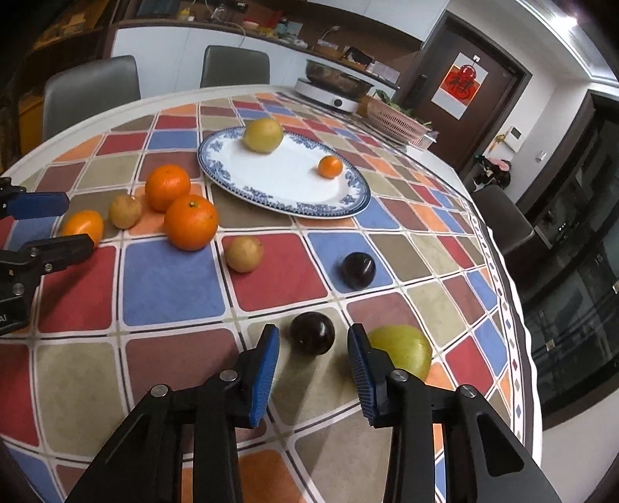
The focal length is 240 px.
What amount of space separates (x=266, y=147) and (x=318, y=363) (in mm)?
252

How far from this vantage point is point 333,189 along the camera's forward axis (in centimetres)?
28.1

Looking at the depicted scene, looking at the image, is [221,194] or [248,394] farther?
[221,194]

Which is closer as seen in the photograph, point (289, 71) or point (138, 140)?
point (138, 140)

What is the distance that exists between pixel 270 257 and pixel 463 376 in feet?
0.683

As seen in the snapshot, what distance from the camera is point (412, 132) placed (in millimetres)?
628

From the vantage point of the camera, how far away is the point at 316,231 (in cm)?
22.3

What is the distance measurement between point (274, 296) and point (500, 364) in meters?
0.278

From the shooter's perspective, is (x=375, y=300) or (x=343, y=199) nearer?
(x=375, y=300)

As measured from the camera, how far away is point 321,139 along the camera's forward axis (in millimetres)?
410

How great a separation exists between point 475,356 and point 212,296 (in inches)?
10.10

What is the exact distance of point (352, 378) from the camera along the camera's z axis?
142 mm

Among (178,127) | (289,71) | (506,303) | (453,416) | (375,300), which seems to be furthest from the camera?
(289,71)

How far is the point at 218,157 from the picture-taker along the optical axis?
0.759 feet

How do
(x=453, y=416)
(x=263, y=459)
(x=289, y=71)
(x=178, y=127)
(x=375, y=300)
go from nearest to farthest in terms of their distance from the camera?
(x=453, y=416), (x=263, y=459), (x=375, y=300), (x=178, y=127), (x=289, y=71)

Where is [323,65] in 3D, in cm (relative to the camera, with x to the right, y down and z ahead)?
(3.3, -66.6, 58.2)

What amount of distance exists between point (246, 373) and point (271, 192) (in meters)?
0.191

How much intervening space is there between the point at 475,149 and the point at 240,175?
94.60 inches

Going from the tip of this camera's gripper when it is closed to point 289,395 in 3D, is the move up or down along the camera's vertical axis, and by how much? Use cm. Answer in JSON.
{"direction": "down", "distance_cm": 3.7}

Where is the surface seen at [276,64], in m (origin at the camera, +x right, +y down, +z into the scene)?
(-0.278, -1.507, 1.293)

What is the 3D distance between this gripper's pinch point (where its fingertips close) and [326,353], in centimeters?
2.9

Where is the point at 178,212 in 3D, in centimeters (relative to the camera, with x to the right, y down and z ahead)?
(-8.9, -3.6, 13.7)

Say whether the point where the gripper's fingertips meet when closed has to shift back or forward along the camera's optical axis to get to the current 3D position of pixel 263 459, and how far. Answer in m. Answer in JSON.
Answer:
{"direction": "back", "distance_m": 0.037}

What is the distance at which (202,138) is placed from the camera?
268mm

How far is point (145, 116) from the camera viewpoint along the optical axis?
267mm

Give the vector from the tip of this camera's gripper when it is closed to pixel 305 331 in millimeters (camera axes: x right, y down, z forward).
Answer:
(-6, 1, 4)

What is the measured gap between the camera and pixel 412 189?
1.388 ft
